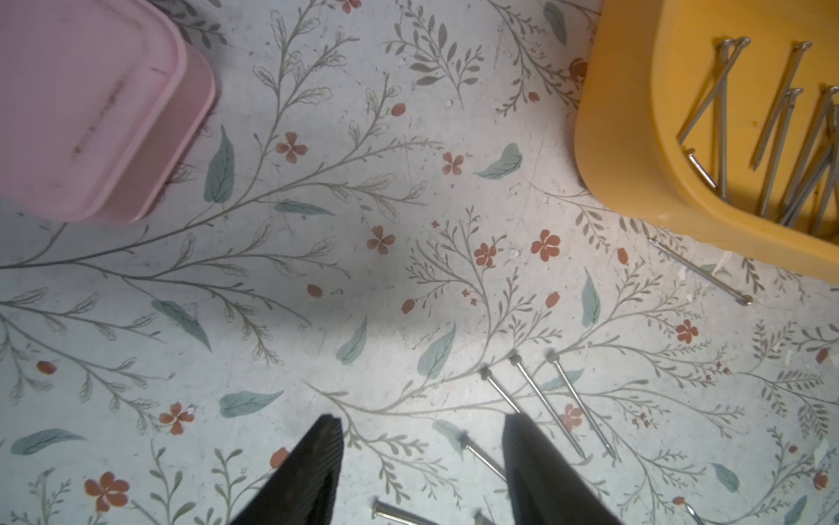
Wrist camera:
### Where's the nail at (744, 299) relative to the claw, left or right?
From what I can see, right.

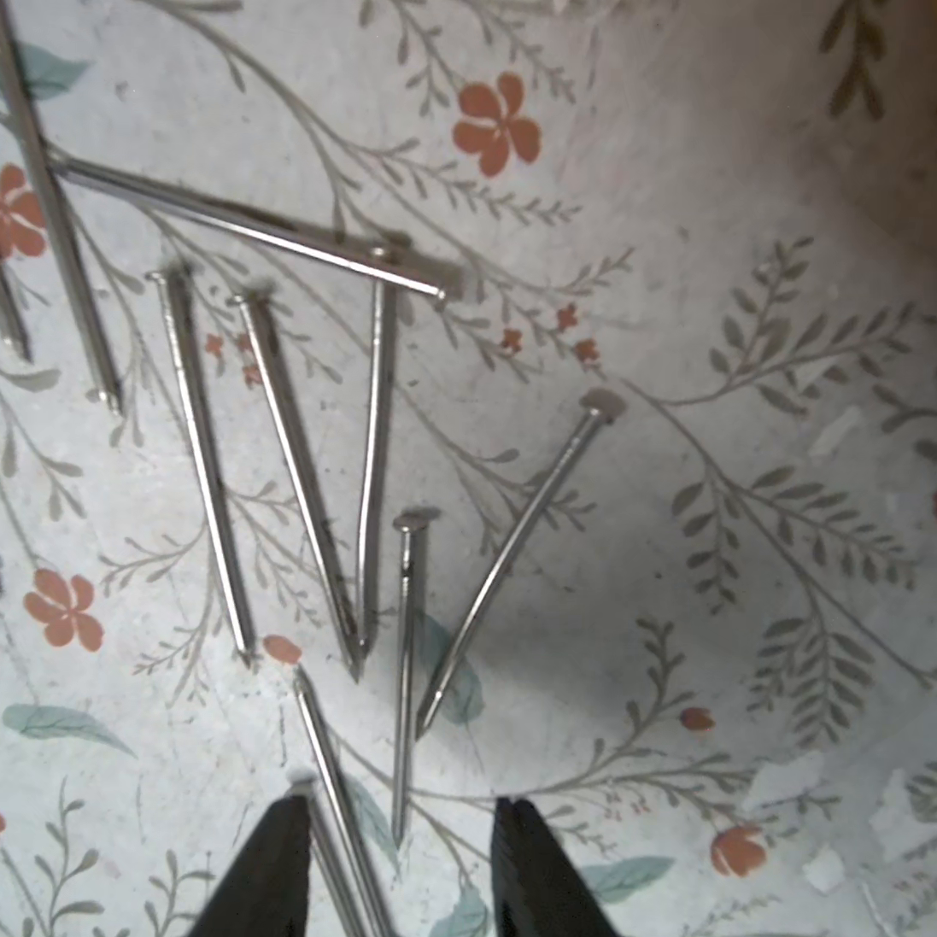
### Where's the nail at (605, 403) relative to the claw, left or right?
From what I can see, right.

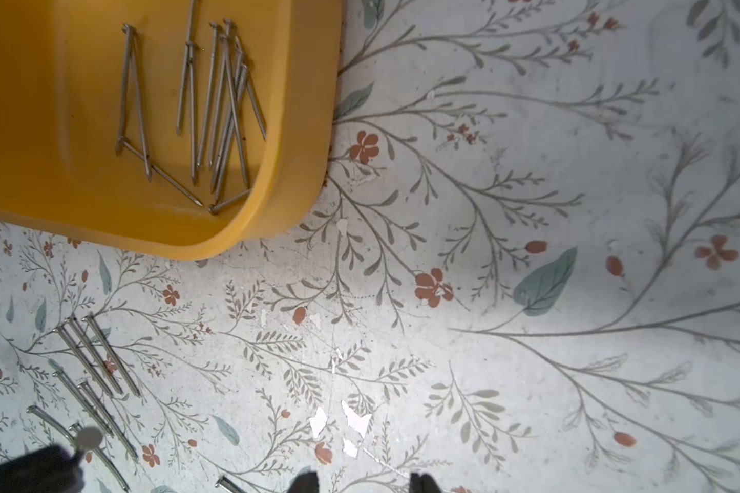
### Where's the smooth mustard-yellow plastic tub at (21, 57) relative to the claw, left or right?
From what I can see, left.

